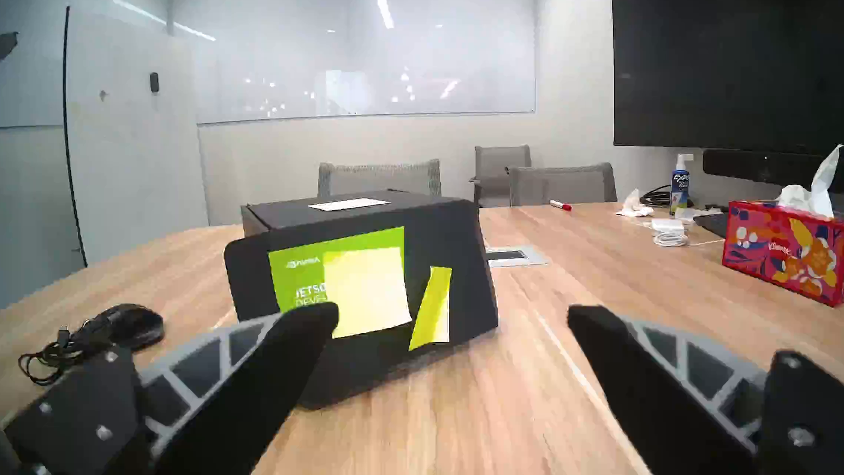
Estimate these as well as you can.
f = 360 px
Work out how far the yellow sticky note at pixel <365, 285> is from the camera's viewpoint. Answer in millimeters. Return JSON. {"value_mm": 329}
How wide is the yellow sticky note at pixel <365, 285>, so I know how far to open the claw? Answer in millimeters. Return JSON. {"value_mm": 73}
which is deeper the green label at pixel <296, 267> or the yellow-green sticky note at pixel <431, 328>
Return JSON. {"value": "yellow-green sticky note"}
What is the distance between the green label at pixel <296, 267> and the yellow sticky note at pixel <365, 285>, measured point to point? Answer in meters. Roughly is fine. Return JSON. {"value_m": 0.06}
